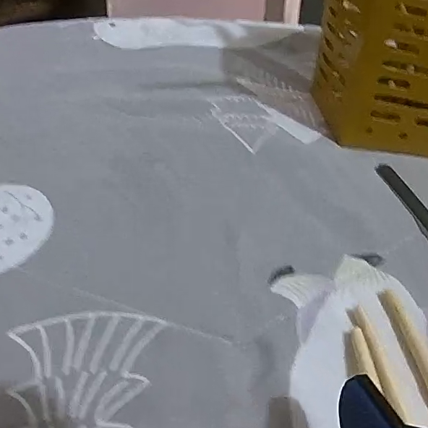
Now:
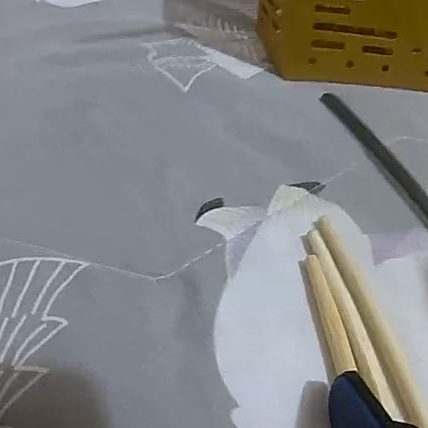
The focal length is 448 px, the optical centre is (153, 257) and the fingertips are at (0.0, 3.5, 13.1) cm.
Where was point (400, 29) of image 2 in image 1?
out of view
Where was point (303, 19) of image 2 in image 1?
[366, 90]
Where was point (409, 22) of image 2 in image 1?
out of view
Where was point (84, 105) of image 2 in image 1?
[151, 157]
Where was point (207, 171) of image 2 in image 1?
[276, 238]
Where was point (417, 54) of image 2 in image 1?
out of view
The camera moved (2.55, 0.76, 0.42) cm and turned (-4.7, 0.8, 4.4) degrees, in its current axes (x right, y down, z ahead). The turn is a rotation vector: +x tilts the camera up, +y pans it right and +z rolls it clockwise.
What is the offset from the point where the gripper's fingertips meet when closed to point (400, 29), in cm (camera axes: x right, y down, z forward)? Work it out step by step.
Same point in image 1: out of view, so can't triangulate
Depth by eye ≈ 19.1 cm
Right of the camera ≈ 13.3 cm
Down from the camera ≈ -12.3 cm
Offset = (right, down, depth) - fingertips = (13.3, -12.3, 19.1) - (0.0, 3.5, 13.1) = (13.3, -15.8, 6.0) cm
Would the fingertips close on that exact spot? no
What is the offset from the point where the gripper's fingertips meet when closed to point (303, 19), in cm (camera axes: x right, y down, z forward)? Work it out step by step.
Same point in image 1: (366, 90)
Lens distortion: too large to triangulate
Depth by eye ≈ 19.5 cm
Right of the camera ≈ 7.6 cm
Down from the camera ≈ -12.1 cm
Offset = (right, down, depth) - fingertips = (7.6, -12.1, 19.5) - (0.0, 3.5, 13.1) = (7.6, -15.6, 6.4) cm
Would the fingertips close on that exact spot? no
